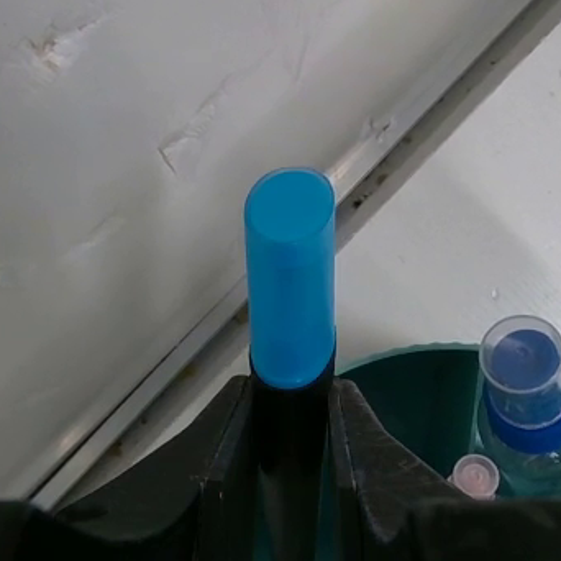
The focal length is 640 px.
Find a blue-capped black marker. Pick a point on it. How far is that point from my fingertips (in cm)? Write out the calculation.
Where the fingertips would meet: pixel (295, 390), depth ≈ 14.9 cm
Blue-capped black marker: pixel (289, 209), depth ≈ 10.2 cm
Ahead = object depth - fingertip depth = 10.2 - 14.9 = -4.7 cm
Right of the fingertips ≈ 0.1 cm
Down from the fingertips ≈ -3.4 cm
Straight-line distance = sqrt(ahead^2 + right^2 + down^2) = sqrt((-4.7)^2 + 0.1^2 + (-3.4)^2) = 5.8 cm
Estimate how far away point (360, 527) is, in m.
0.079
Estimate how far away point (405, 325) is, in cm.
27.8
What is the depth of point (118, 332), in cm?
24.9
